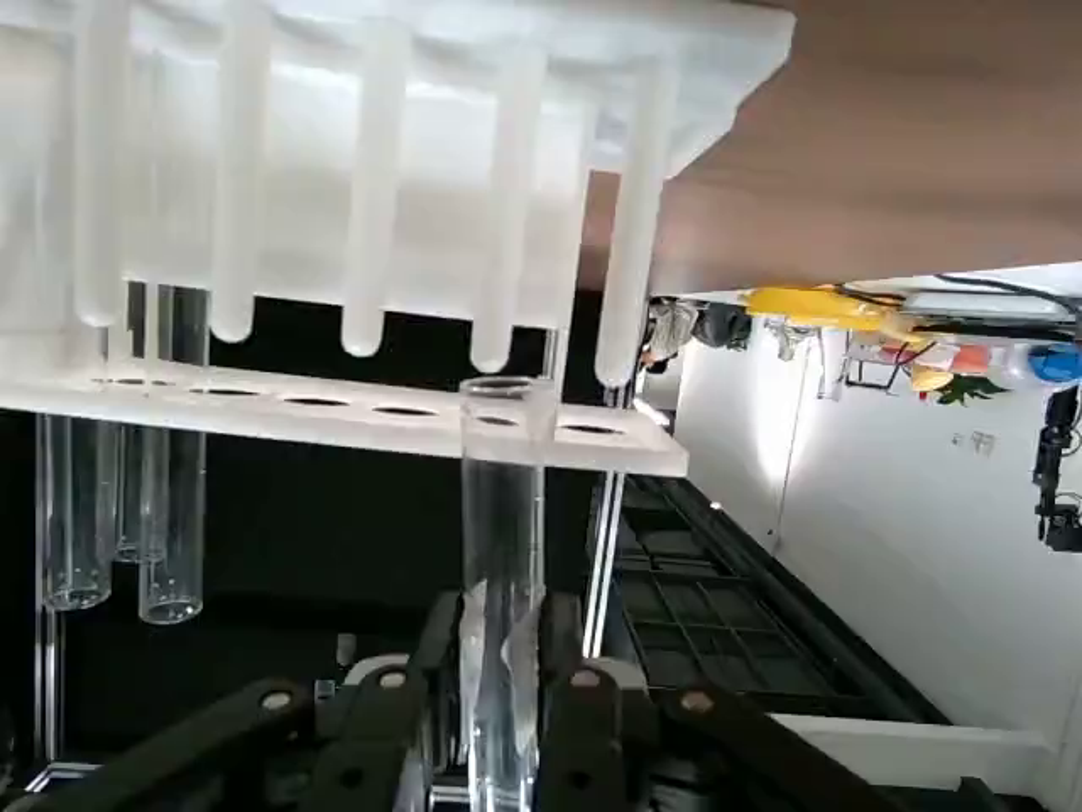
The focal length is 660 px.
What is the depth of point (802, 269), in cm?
52.4
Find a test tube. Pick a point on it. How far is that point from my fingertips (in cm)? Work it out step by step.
Where the fingertips would meet: pixel (509, 628), depth: about 15.6 cm
Test tube: pixel (509, 413), depth: about 13.7 cm
Forward = object depth - fingertip depth = 13.7 - 15.6 = -1.9 cm
Right of the fingertips: about 0.1 cm
Down from the fingertips: about -5.1 cm
Total distance = sqrt(forward^2 + right^2 + down^2) = sqrt((-1.9)^2 + 0.1^2 + (-5.1)^2) = 5.4 cm
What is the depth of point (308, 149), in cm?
16.8
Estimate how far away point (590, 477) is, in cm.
143.8
